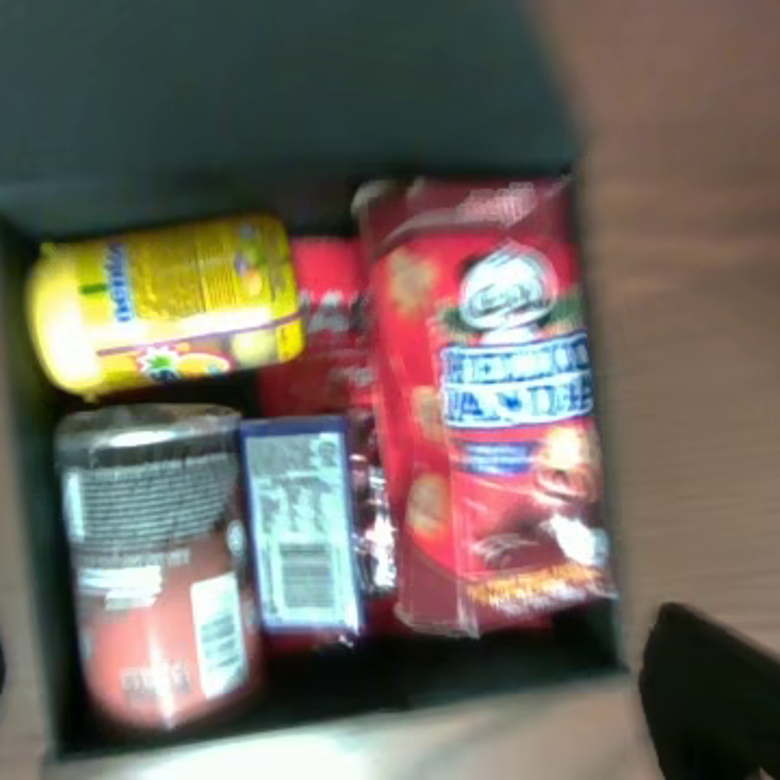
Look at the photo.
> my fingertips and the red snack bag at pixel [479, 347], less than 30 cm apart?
Yes
